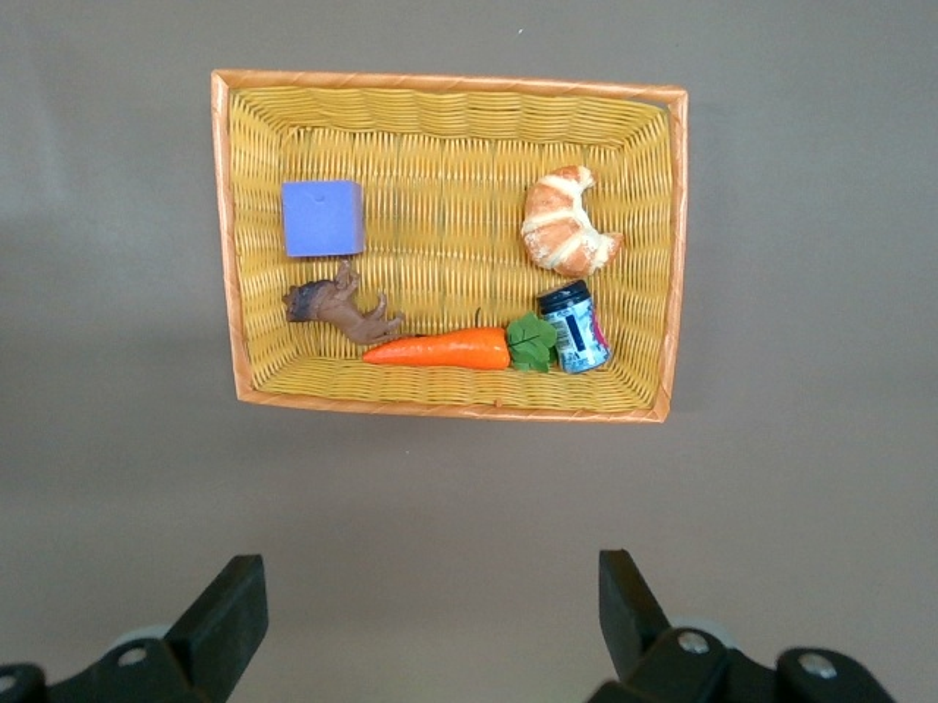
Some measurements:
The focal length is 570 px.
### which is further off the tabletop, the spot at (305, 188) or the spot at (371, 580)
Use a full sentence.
The one that's higher is the spot at (305, 188).

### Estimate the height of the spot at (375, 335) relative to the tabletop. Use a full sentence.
Measured up from the tabletop, the spot at (375, 335) is at 1.7 cm.

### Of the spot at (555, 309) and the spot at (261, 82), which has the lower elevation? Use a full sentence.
The one that's lower is the spot at (555, 309).

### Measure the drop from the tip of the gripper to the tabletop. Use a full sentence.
The tool tip's height over the tabletop is 40.0 cm.

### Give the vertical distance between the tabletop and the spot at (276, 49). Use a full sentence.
Measured up from the tabletop, the spot at (276, 49) is at 0.0 cm.

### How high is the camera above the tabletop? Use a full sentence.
The camera is 55.3 cm above the tabletop.

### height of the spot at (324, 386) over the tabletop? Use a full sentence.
Measured up from the tabletop, the spot at (324, 386) is at 4.2 cm.

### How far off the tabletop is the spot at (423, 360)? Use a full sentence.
The spot at (423, 360) is 2.1 cm above the tabletop.

